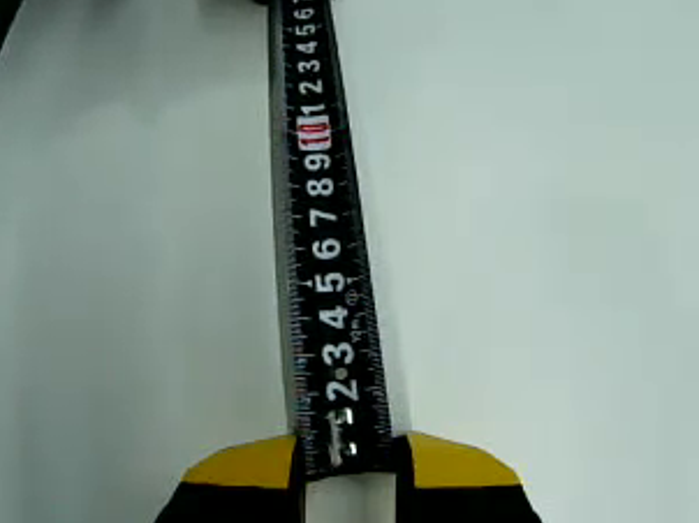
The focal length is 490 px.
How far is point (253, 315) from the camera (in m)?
0.140
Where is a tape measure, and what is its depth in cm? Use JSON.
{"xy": [329, 318], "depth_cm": 11.7}
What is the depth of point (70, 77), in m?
0.184
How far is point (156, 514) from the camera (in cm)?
11.4
